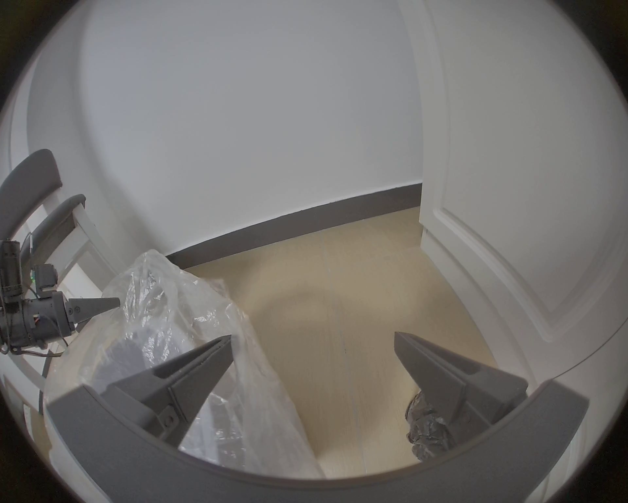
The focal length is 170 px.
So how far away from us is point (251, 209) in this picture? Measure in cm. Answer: Approx. 53.4cm
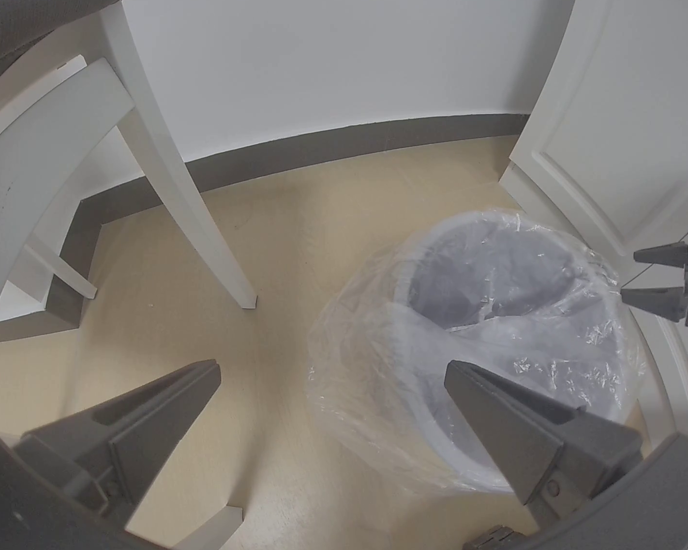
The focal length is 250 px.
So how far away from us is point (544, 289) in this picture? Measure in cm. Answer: Approx. 22.9cm
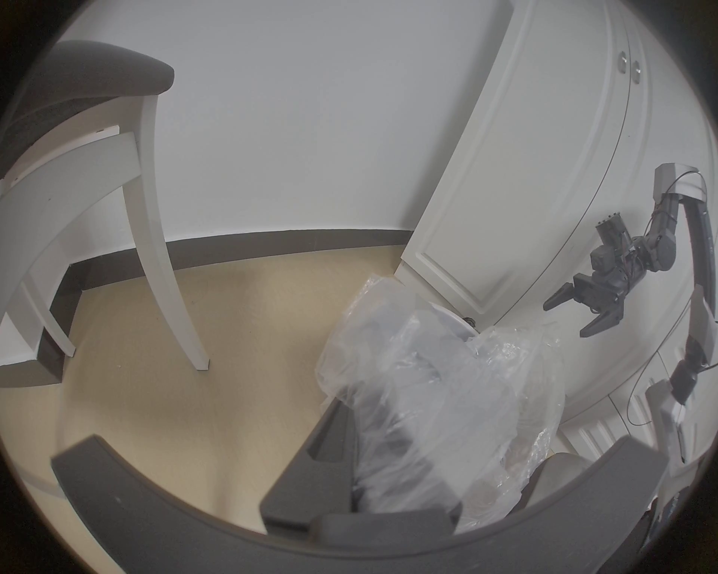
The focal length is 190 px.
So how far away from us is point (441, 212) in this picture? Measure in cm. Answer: Approx. 56.0cm
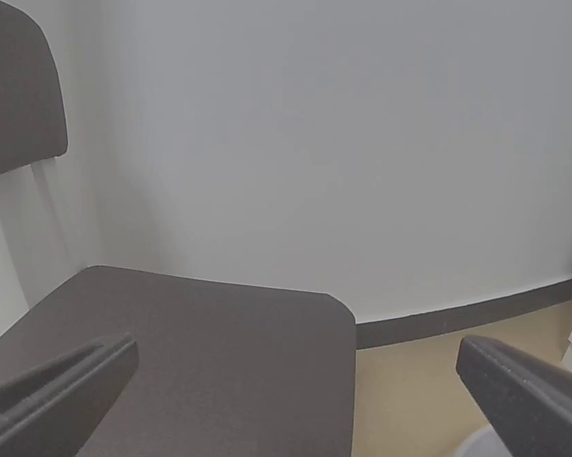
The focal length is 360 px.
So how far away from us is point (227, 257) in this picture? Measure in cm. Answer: Approx. 75.5cm
